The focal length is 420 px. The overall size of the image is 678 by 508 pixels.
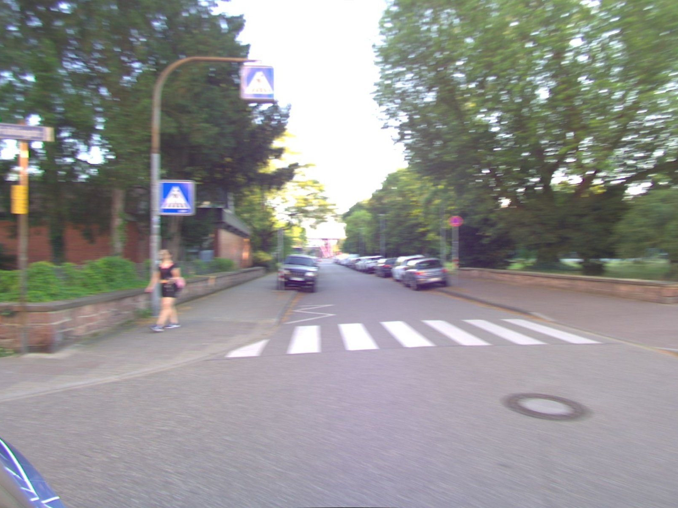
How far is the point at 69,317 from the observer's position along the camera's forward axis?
7114mm

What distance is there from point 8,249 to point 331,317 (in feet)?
53.4

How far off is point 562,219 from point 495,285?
12.9ft

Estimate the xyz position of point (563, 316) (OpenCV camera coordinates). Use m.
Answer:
(5.47, 1.48, 10.13)

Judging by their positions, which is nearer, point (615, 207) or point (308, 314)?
point (308, 314)

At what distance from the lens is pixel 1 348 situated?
6.46m

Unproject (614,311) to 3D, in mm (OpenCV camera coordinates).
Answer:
(6781, 1377, 10203)

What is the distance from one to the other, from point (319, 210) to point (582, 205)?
26.5 meters

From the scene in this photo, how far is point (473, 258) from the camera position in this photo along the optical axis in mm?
29225

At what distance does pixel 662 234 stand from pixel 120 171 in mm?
15199

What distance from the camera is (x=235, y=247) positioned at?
3098 cm

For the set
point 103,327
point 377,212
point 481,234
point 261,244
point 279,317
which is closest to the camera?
point 103,327

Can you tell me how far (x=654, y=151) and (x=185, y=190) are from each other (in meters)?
18.4

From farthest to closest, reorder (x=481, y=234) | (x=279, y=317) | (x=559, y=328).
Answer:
(x=481, y=234) → (x=279, y=317) → (x=559, y=328)

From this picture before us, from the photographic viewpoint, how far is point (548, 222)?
17.1 metres

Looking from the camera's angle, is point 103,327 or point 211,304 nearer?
point 103,327

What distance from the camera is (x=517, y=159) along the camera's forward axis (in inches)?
720

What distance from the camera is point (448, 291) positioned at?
60.0 feet

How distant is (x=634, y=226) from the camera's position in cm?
1370

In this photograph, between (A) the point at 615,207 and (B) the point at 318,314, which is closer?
(B) the point at 318,314

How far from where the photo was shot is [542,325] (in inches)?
367

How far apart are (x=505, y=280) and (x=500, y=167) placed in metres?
5.92

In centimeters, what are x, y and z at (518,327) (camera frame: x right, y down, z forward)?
(389, 154, 906)
